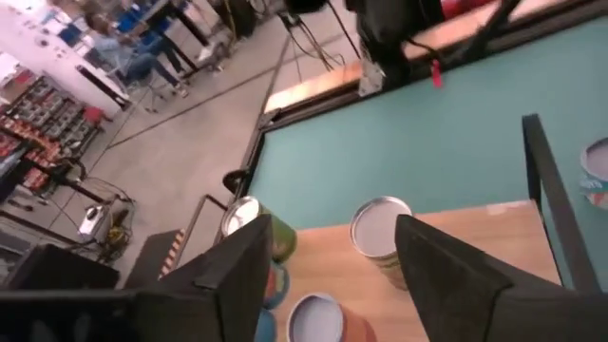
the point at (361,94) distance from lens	67.1 centimetres
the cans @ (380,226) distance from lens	31.6 centimetres
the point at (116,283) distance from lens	245.7 centimetres
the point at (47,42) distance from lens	483.1 centimetres
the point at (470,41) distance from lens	55.2 centimetres
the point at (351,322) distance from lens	30.6 centimetres
